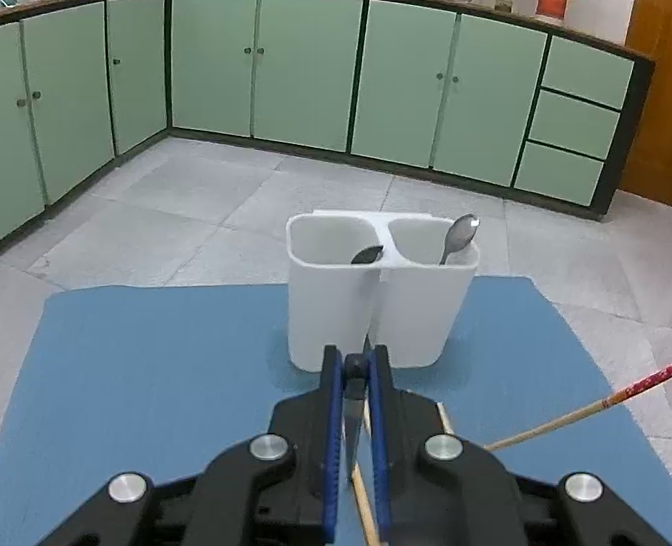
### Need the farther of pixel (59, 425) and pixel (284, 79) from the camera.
pixel (284, 79)

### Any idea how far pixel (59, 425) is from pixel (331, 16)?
approximately 5.8 feet

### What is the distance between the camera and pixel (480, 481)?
approximately 0.2 feet

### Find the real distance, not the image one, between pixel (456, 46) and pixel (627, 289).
approximately 3.7 feet

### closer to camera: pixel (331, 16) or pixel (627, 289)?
pixel (627, 289)

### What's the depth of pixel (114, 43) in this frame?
approximately 4.9 feet

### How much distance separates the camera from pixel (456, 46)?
approximately 5.1 feet

